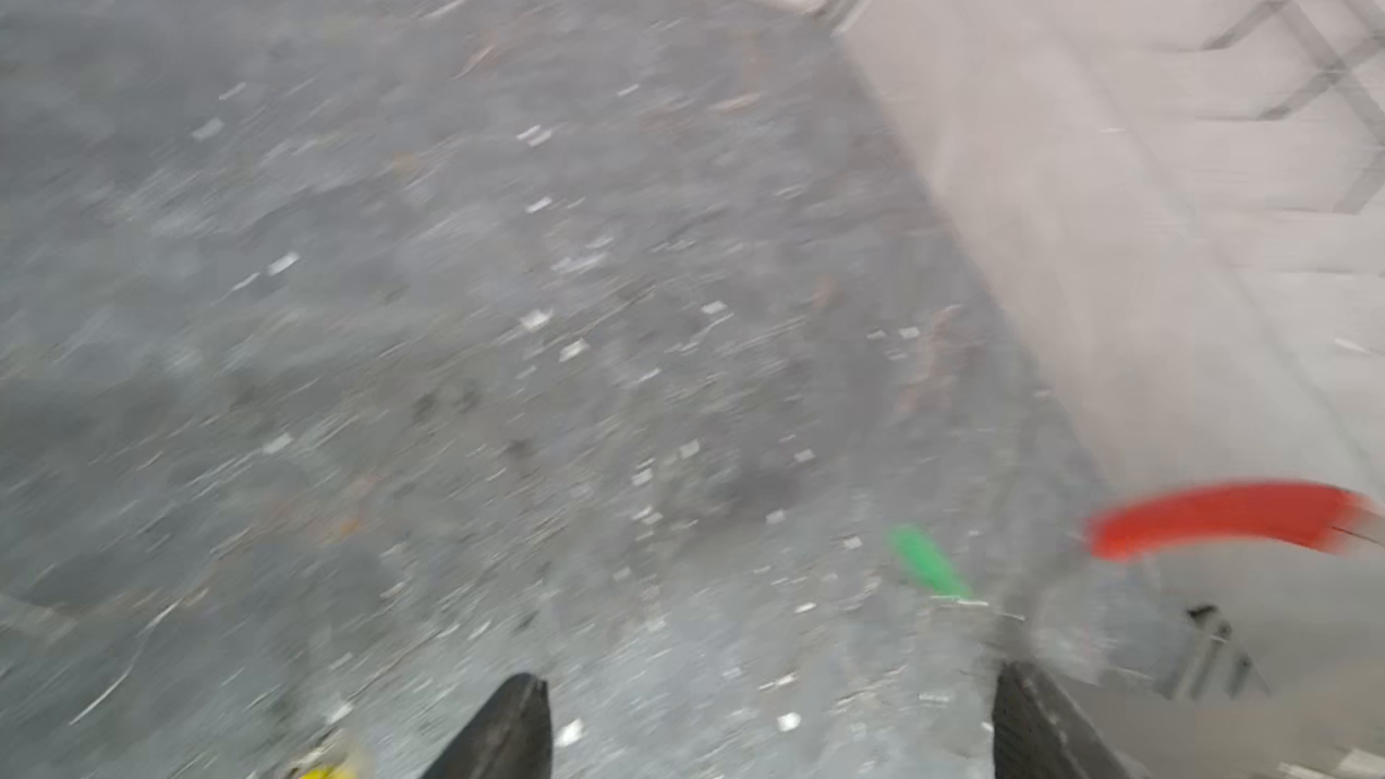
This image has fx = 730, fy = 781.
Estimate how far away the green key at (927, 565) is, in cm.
45.7
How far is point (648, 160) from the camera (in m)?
0.516
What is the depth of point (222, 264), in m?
0.300
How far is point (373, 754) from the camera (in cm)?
24.8
